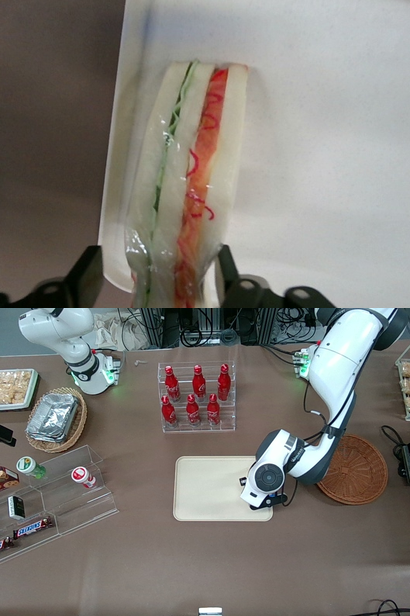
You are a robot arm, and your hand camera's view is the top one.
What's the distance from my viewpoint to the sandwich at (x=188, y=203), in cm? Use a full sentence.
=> From the lens, the sandwich at (x=188, y=203) is about 14.8 centimetres away.
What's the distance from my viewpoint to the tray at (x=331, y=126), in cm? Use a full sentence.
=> From the lens, the tray at (x=331, y=126) is about 18.8 centimetres away.
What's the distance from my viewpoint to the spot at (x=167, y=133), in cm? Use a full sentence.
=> From the lens, the spot at (x=167, y=133) is about 16.3 centimetres away.
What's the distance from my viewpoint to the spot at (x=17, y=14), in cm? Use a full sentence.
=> From the lens, the spot at (x=17, y=14) is about 18.3 centimetres away.
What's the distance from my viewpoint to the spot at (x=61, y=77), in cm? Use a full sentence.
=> From the lens, the spot at (x=61, y=77) is about 19.7 centimetres away.
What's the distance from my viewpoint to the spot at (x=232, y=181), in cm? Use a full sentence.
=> From the lens, the spot at (x=232, y=181) is about 15.5 centimetres away.
